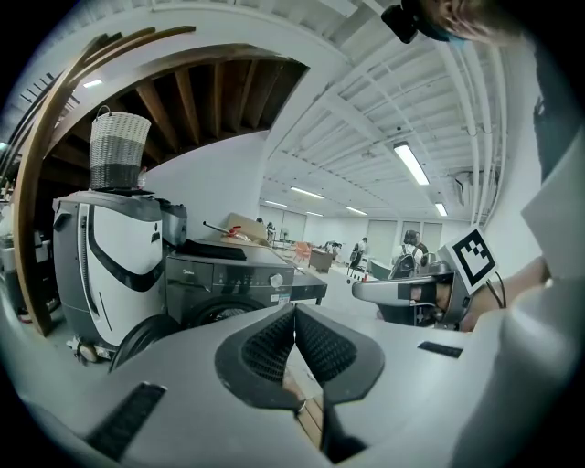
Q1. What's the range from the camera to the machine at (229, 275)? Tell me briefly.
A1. Approximately 55 cm.

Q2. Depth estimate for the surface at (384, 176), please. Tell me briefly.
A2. Depth: 271 cm.

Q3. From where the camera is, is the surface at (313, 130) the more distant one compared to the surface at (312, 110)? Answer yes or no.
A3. Yes.

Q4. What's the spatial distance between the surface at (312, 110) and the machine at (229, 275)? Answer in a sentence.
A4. The distance is about 177 cm.

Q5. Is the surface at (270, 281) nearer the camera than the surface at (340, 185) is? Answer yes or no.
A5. Yes.

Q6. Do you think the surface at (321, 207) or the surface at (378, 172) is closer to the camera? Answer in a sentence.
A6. Pretty sure it's the surface at (378, 172).

